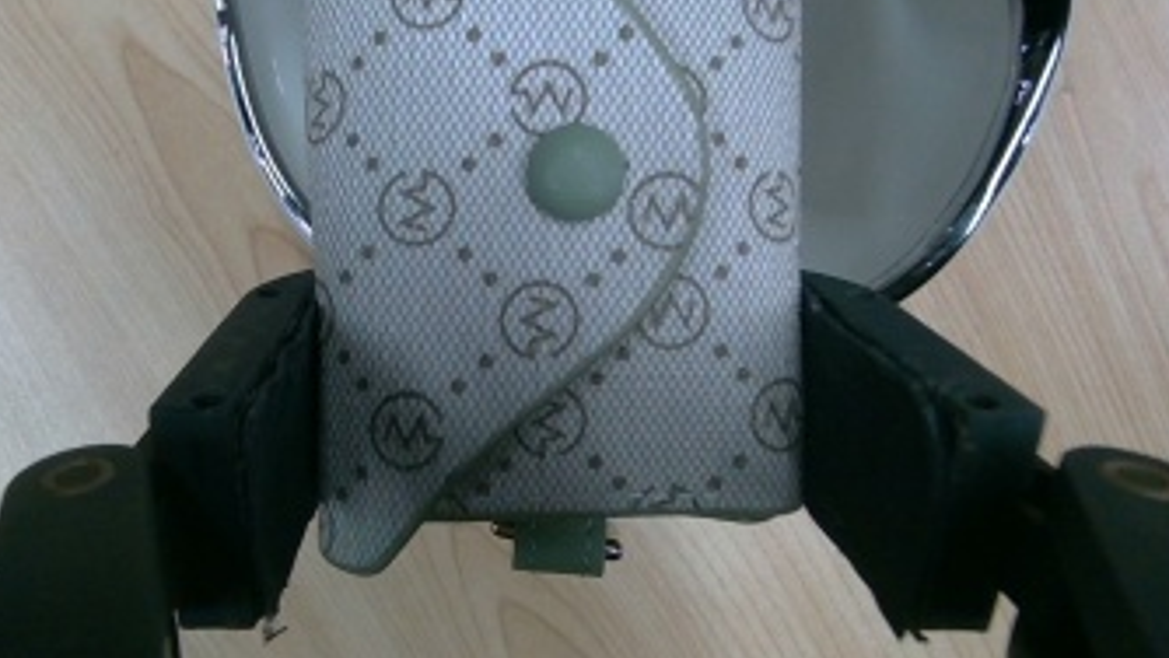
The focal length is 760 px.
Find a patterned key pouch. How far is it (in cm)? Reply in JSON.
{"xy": [547, 183], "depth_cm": 7.4}
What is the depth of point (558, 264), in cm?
7.5
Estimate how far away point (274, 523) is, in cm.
7.3
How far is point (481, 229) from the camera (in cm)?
7.5
